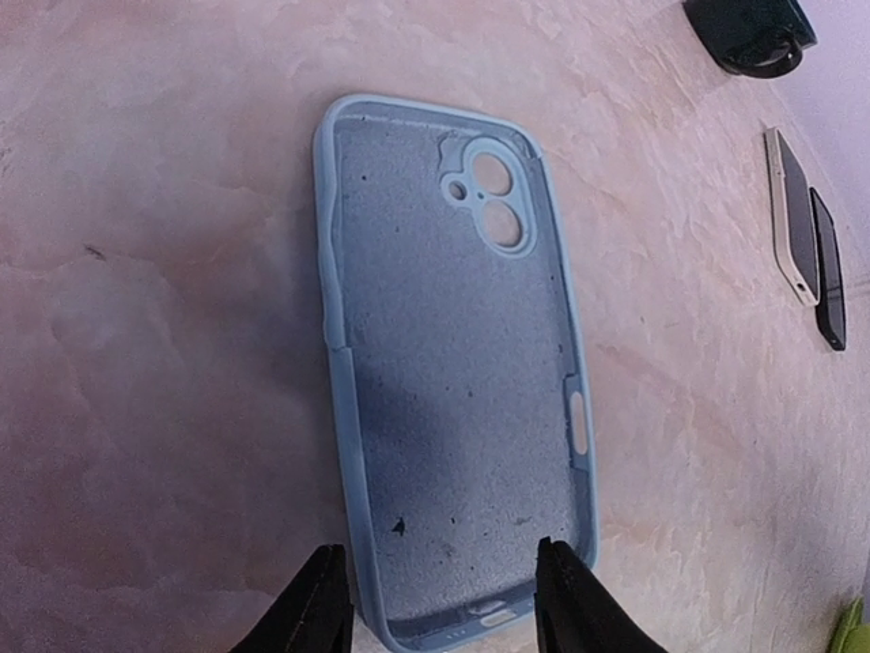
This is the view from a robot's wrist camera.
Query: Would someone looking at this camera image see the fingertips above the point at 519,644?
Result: yes
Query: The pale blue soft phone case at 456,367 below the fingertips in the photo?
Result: no
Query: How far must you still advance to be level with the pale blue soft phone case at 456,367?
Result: 5.3 centimeters
